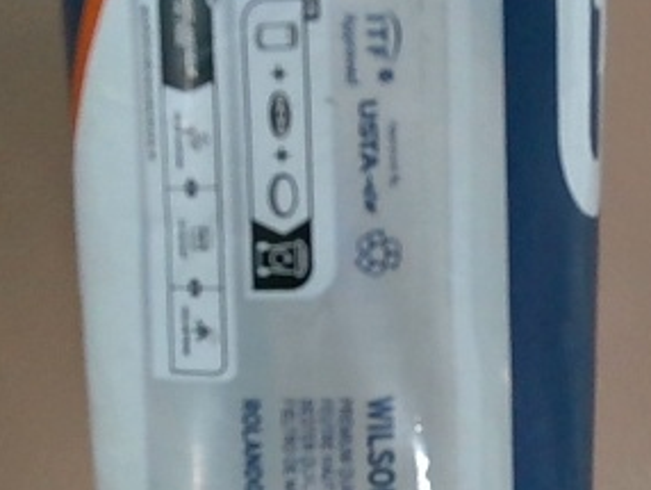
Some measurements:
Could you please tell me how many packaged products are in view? There is one packaged product in view.
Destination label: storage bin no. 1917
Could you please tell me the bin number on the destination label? Bin no. 1917
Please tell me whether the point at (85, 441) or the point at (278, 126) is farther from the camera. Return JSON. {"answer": "point at (85, 441)"}
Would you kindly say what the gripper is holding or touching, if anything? No part of the gripper is visible in this photo, so I can't see it holding or touching anything.
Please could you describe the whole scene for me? A close-up, slightly blurry view shows a package with a pale silver and white label, a dark blue band on the right and a bit of orange at the upper left. The printing is turned sideways and includes recycling-style icons, 'ITF Approved', 'USTA' and part of the name 'Wilson'. The background is plain brown.
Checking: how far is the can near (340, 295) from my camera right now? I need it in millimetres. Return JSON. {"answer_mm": 84}
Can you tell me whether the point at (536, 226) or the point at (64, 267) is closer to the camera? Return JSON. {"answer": "point at (536, 226)"}
